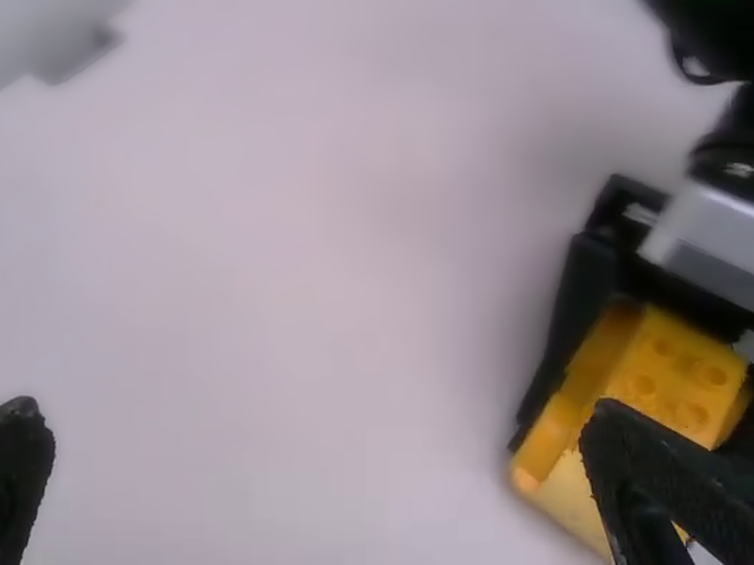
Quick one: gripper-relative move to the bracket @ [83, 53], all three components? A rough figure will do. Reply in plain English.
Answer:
In the tool frame, the bracket @ [83, 53] is offset from the fingertips by 0.17 m to the left, 0.01 m up and 0.35 m forward.
